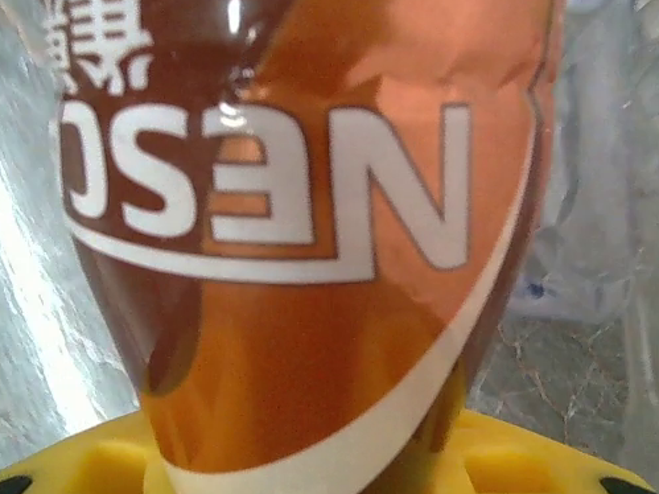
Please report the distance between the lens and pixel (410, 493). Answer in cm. About 6.0 centimeters
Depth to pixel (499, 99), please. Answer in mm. About 52 millimeters
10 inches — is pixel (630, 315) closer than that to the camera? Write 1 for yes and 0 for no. 1
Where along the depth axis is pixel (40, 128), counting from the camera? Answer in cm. About 14.6 centimeters
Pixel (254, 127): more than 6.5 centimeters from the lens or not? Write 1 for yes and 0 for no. 0
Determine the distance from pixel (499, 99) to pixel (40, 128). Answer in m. About 0.140 meters
